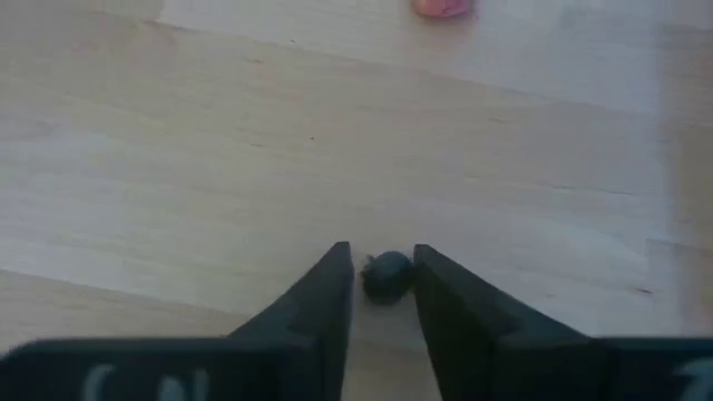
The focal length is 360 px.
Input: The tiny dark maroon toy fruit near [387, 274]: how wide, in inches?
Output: 0.6in
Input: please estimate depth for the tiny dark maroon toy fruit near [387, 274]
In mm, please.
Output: 98mm
